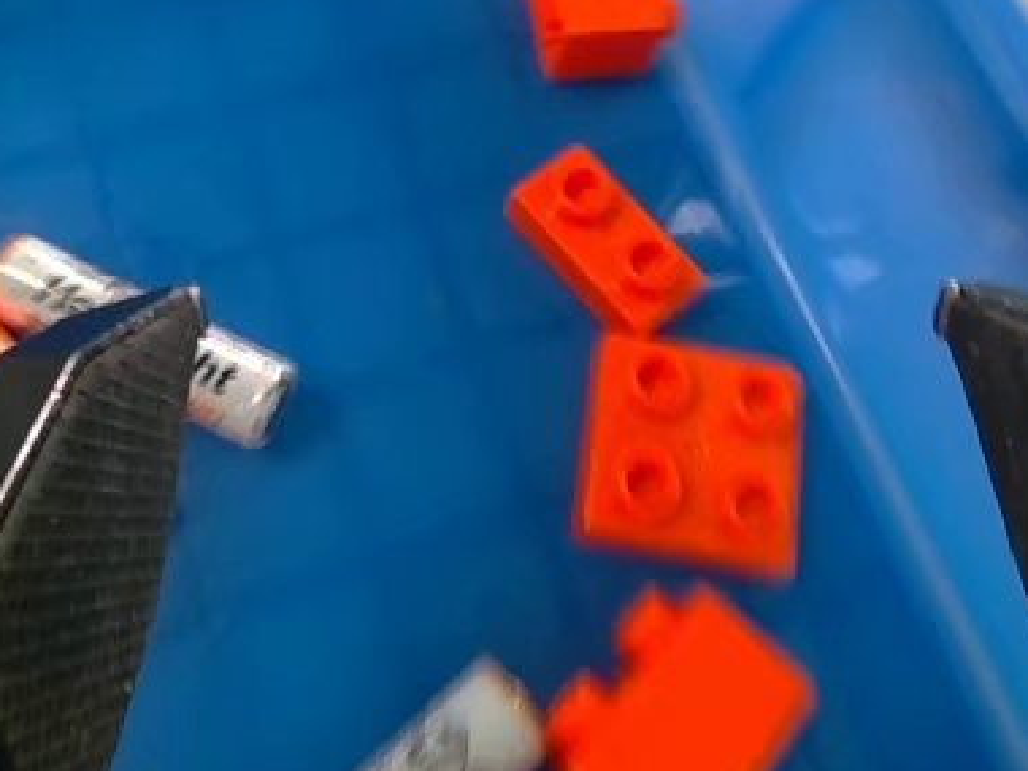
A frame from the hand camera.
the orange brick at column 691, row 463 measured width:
32mm
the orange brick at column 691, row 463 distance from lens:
157mm
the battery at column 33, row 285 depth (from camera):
159mm
